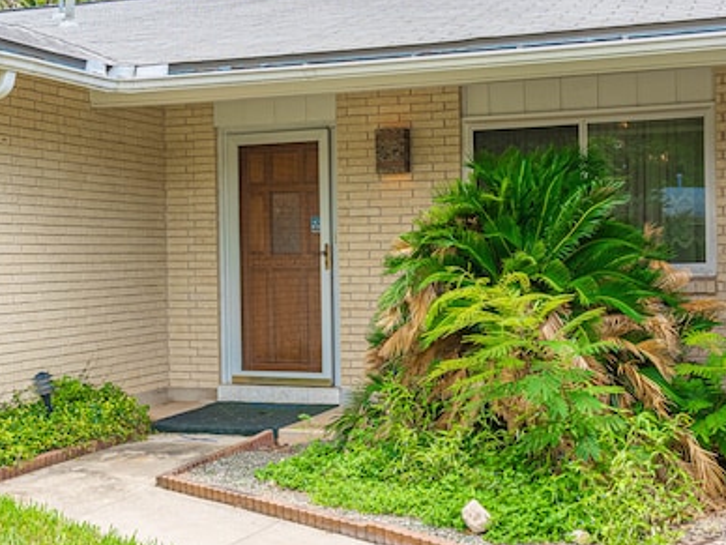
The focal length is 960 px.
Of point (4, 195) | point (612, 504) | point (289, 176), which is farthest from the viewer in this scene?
point (289, 176)

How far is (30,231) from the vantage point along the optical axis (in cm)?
667

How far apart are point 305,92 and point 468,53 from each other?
1.37 meters

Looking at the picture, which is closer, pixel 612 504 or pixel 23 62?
pixel 612 504

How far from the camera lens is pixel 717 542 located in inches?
162

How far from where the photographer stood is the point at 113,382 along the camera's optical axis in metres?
7.45

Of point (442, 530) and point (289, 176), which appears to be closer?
point (442, 530)

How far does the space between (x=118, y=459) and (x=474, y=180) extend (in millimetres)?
2821

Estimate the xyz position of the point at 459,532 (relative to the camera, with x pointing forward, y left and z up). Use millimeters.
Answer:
(4352, -437, -1180)

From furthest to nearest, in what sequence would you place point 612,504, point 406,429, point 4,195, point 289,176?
point 289,176 → point 4,195 → point 406,429 → point 612,504

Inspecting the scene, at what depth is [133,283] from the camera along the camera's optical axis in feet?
25.5

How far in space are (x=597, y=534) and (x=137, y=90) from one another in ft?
14.0

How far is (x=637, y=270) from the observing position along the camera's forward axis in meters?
5.37

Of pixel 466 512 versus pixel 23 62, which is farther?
pixel 23 62

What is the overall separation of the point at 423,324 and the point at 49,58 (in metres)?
2.81

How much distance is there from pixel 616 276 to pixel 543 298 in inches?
21.0

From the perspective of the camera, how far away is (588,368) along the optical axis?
4771 millimetres

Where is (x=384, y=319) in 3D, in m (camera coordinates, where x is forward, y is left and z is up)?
(5.69, -0.13, -0.28)

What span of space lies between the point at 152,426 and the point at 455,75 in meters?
3.31

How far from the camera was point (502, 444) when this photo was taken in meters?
5.00

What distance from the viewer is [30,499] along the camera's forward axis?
16.7 ft

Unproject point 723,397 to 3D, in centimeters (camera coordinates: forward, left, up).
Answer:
(496, -187, -65)

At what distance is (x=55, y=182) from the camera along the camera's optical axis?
6.92 metres
